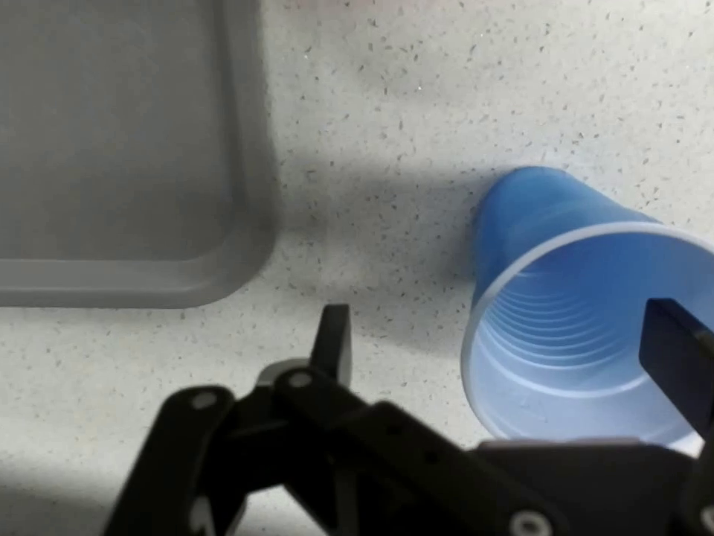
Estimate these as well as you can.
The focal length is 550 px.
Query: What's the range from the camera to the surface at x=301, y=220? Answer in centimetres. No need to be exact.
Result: 28 cm.
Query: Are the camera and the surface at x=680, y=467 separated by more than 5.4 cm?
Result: Yes.
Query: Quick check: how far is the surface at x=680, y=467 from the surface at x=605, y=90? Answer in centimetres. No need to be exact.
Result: 19 cm.
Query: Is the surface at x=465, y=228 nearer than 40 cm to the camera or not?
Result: Yes.
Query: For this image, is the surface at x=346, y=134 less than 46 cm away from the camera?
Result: Yes.
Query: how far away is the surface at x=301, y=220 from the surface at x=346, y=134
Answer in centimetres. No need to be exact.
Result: 5 cm.
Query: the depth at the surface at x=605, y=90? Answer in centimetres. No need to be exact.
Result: 23 cm.
